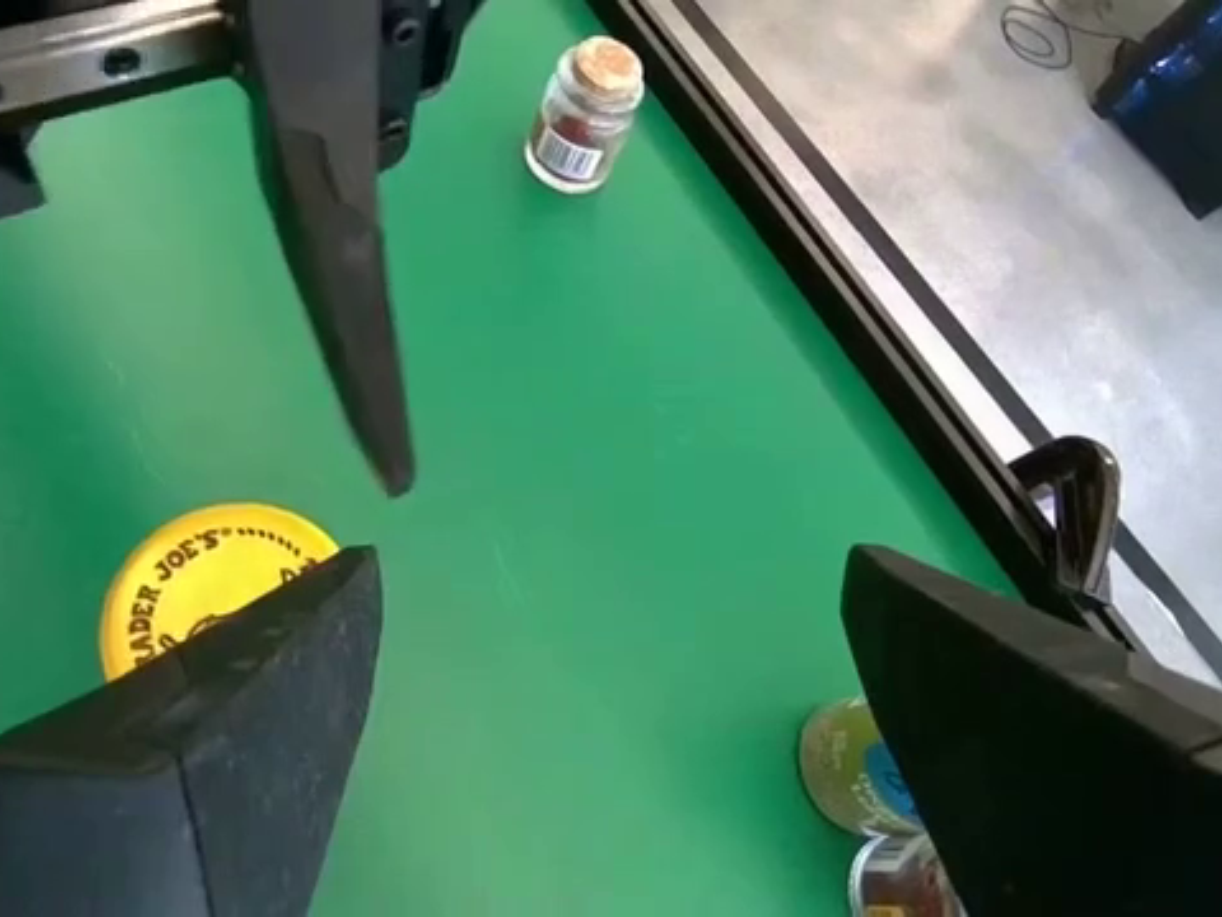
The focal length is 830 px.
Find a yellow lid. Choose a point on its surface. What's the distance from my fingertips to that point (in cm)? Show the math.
Where the fingertips would meet: at (608, 600), depth ~ 10.9 cm
Yellow lid: at (217, 579), depth ~ 15.8 cm
Ahead = object depth - fingertip depth = 15.8 - 10.9 = 4.9 cm
Right of the fingertips ~ -7.0 cm
Down from the fingertips ~ 0.5 cm
Distance = sqrt(ahead**2 + right**2 + down**2) = sqrt(4.9**2 + (-7.0)**2 + 0.5**2) = 8.6 cm
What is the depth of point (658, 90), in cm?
43.3
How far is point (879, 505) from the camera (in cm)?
35.2
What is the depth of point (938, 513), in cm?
35.9
